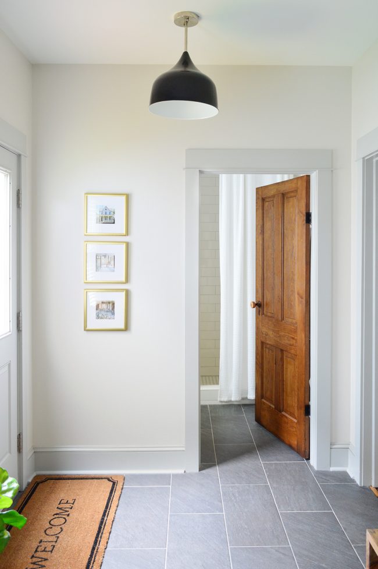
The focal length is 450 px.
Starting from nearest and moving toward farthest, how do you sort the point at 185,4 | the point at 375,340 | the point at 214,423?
the point at 185,4, the point at 375,340, the point at 214,423

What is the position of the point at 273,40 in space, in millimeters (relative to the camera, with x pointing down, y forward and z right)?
(-1465, 2686, 505)

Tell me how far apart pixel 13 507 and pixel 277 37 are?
3.17 metres

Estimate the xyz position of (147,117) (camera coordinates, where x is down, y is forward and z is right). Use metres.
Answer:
(-1.14, 3.04, -0.28)

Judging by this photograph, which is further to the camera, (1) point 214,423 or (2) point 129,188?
(1) point 214,423

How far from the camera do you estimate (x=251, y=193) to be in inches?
170

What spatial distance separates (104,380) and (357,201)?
2.11 m

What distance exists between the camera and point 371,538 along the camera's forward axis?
1793mm

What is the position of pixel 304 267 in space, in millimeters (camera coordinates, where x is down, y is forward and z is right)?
(-126, 3217, 832)

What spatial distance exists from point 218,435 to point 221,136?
236 centimetres

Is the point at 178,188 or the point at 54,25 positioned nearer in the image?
the point at 54,25

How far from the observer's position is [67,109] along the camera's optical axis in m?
3.03

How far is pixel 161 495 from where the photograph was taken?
9.19 ft

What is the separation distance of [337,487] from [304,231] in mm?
1728

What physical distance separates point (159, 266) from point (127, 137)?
90cm

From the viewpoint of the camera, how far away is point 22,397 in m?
2.93

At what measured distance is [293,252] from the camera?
3.36 meters

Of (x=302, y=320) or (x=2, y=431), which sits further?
(x=302, y=320)

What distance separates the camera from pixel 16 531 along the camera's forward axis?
2424 mm

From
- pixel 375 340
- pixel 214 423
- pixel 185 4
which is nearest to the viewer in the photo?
pixel 185 4

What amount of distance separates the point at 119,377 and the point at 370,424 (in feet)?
5.61

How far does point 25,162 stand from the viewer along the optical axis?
9.61 feet

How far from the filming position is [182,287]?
122 inches
